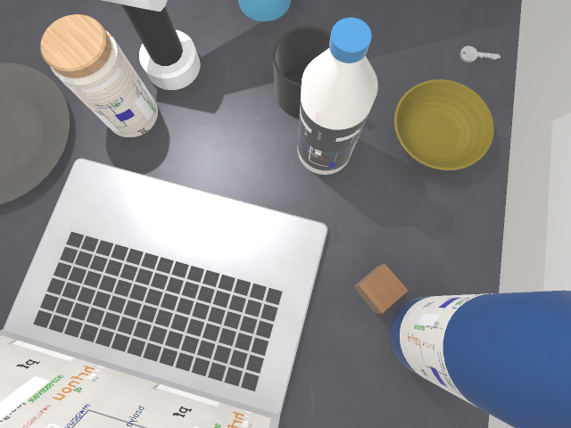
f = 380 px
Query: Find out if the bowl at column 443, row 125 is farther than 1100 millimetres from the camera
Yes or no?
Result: no
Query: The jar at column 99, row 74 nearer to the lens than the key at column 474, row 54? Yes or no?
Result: yes
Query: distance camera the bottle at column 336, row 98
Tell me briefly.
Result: Maybe 322 millimetres.
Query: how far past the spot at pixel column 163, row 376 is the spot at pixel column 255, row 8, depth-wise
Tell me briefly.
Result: The spot at pixel column 255, row 8 is 95 millimetres farther back.
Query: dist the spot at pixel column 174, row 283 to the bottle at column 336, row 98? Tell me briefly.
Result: Around 275 millimetres, point to point.
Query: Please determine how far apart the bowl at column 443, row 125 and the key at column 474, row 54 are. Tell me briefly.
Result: Best guess: 116 millimetres.
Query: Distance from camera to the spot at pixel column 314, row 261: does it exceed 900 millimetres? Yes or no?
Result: no
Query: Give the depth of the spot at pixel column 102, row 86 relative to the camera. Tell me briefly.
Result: It's roughly 384 millimetres from the lens.
